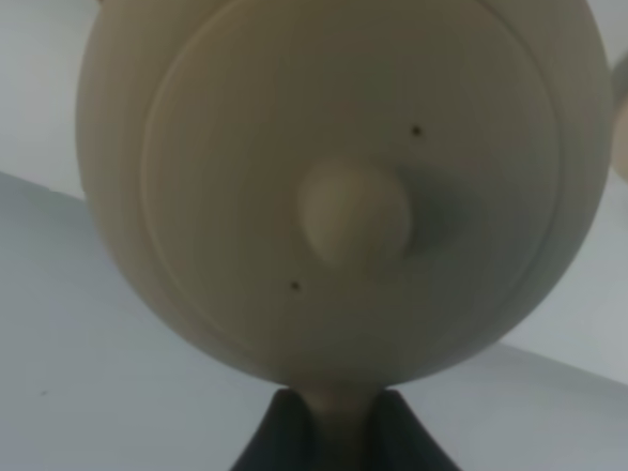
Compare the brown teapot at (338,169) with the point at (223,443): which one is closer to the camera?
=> The brown teapot at (338,169) is closer.
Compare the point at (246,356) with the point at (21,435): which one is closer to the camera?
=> The point at (246,356) is closer.
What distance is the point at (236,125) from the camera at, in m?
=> About 0.090 m.
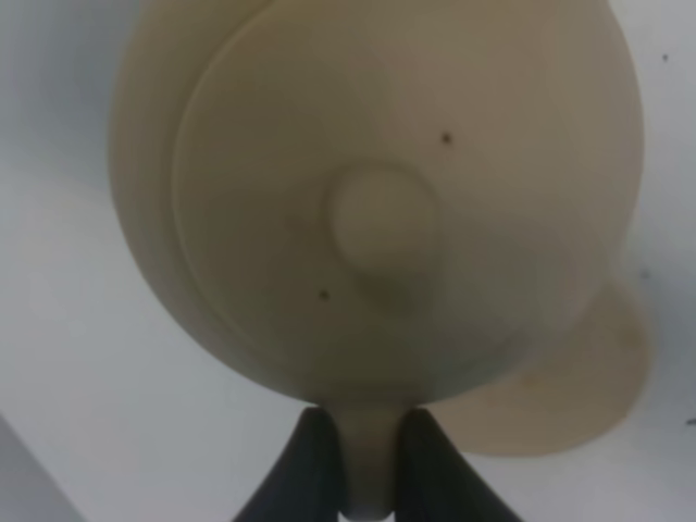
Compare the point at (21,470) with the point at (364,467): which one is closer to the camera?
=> The point at (364,467) is closer.
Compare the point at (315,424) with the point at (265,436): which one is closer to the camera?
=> The point at (315,424) is closer.
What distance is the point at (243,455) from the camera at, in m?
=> About 0.332 m.
